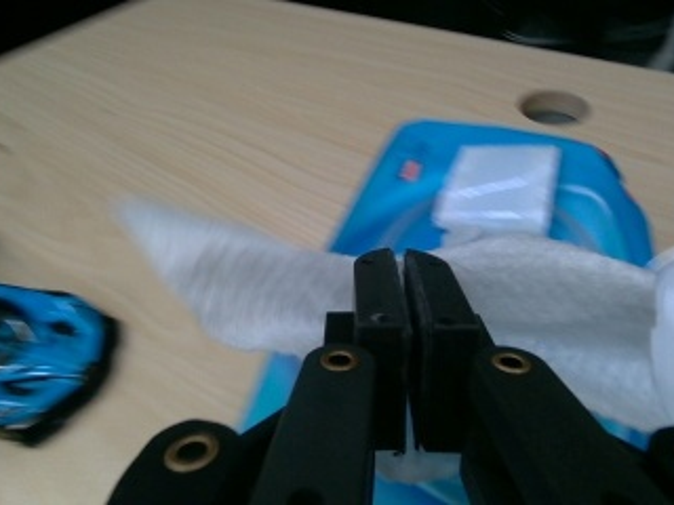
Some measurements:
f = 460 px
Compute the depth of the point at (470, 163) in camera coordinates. 177 mm.
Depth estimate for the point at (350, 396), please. 62 mm.
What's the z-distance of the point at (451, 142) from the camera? 196 mm.
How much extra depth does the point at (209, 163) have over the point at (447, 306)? 254 mm.
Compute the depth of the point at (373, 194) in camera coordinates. 195 mm.
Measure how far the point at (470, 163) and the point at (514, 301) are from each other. 80 mm.
